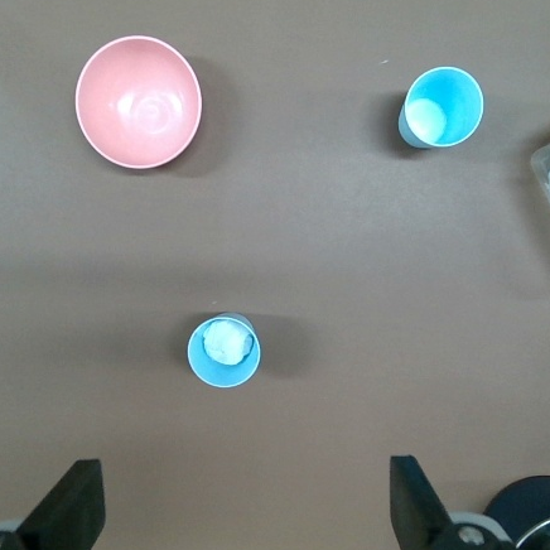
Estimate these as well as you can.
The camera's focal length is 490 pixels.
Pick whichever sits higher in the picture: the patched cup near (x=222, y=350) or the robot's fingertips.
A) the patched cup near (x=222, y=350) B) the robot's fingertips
A)
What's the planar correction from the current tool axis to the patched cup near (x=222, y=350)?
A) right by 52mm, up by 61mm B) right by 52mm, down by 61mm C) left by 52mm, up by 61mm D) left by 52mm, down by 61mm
D)
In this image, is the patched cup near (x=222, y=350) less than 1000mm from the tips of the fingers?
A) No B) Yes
B)
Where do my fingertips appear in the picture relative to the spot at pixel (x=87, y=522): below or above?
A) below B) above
B)
